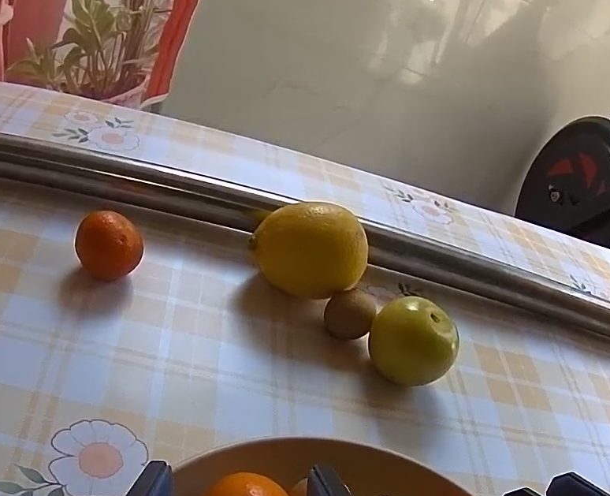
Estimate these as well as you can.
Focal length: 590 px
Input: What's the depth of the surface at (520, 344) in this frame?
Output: Roughly 38.7 centimeters.
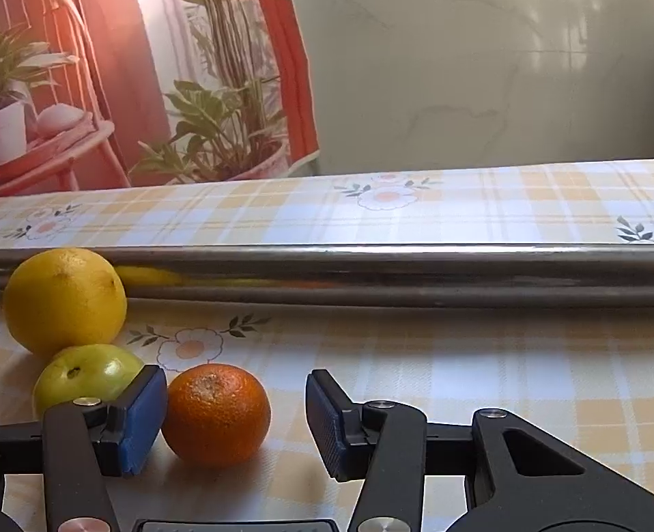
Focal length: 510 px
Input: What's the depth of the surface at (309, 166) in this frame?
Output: Roughly 123.3 centimeters.
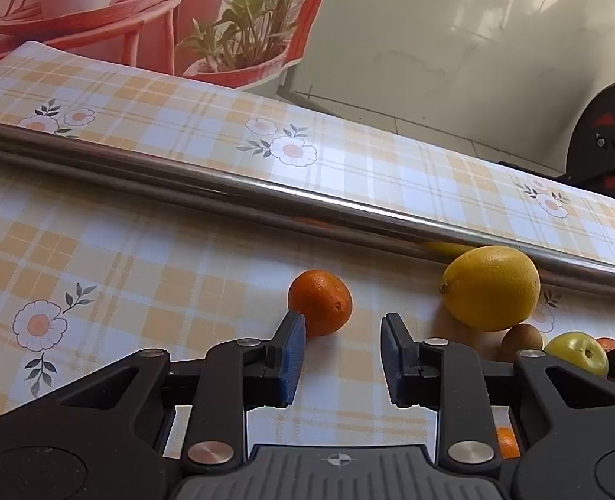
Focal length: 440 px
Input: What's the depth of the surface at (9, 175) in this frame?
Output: Roughly 25.5 centimeters.
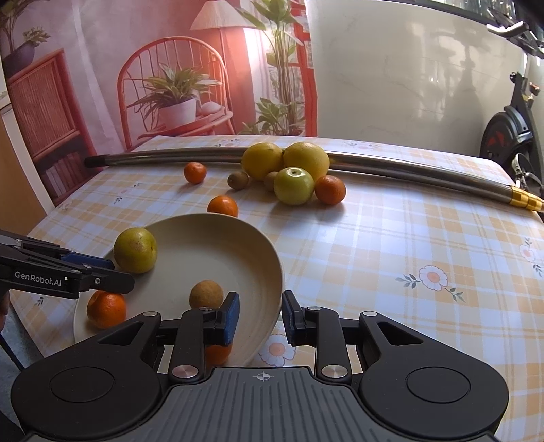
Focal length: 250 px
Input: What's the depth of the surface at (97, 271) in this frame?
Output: Roughly 17.0 centimeters.
